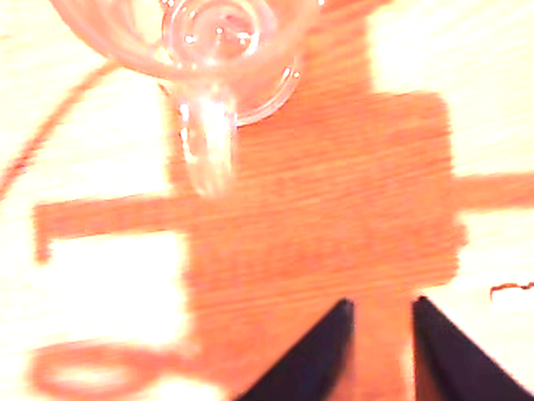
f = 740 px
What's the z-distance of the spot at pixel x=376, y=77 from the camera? about 26.2 cm
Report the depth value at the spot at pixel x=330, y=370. about 10.3 cm
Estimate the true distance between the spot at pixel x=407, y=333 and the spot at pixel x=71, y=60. about 15.0 cm
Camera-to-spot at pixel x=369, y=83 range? about 26.2 cm
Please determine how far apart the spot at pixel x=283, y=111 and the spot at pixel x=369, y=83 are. about 3.3 cm
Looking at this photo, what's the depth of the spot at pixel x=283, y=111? about 26.3 cm
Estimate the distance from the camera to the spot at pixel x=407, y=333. about 25.8 cm
